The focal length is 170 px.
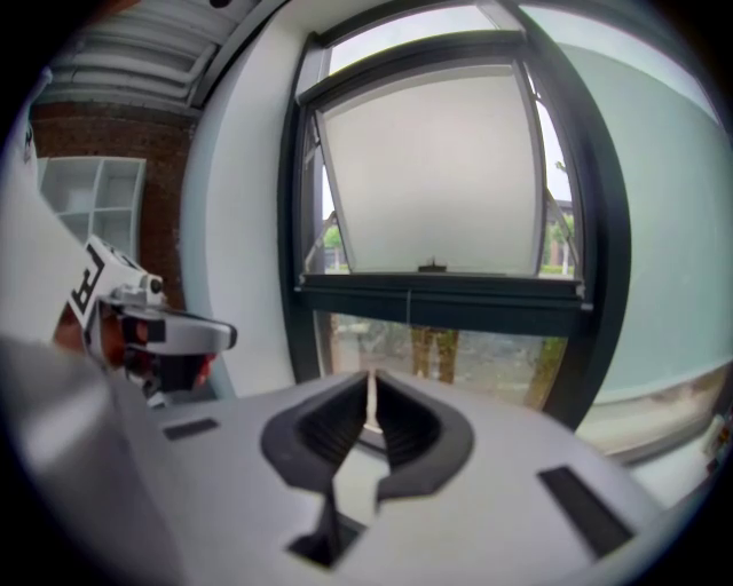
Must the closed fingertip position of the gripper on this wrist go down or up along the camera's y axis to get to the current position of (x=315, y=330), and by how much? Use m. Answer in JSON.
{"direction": "down", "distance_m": 0.125}

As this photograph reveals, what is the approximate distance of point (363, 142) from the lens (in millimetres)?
568

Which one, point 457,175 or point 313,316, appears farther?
point 313,316

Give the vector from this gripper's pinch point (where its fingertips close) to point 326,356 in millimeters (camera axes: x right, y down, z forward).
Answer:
(-198, 271, 673)

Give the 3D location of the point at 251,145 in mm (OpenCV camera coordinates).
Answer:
(-400, -482, 413)

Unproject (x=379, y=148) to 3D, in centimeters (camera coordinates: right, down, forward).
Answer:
(3.7, -54.2, 55.7)

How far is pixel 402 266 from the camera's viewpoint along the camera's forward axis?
74.9 cm

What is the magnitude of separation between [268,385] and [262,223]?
0.58 m

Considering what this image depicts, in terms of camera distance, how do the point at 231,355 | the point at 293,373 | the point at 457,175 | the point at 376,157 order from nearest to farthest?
the point at 231,355 < the point at 457,175 < the point at 376,157 < the point at 293,373

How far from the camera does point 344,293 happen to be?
498mm

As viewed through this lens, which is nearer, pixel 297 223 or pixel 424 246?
pixel 297 223

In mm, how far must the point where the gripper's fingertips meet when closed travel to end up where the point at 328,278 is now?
446

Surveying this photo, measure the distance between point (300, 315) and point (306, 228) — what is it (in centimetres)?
33.6

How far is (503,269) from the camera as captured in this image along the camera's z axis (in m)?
0.54

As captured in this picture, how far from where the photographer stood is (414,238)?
673 mm

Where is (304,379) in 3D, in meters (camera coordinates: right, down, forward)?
(-0.284, 0.390, 0.667)

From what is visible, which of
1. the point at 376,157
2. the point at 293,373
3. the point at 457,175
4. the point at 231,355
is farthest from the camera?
the point at 293,373

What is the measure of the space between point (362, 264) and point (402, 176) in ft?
1.44

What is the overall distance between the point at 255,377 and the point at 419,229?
0.82m

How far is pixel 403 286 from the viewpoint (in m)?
0.41

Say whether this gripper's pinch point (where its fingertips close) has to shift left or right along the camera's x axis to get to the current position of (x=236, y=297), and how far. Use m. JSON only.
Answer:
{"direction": "left", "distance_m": 0.399}

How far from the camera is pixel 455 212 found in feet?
1.83

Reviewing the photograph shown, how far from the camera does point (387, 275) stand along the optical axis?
430mm

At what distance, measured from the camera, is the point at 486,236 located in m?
0.54

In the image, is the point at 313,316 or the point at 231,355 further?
the point at 313,316

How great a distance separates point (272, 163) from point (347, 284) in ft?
1.76

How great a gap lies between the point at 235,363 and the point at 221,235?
39.0 cm
